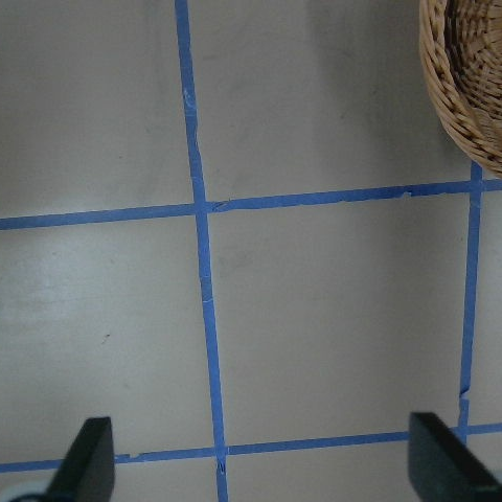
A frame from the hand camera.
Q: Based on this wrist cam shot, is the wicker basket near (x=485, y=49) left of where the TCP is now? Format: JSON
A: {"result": false}
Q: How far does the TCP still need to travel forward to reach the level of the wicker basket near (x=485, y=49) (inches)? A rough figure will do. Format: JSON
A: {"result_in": 9}
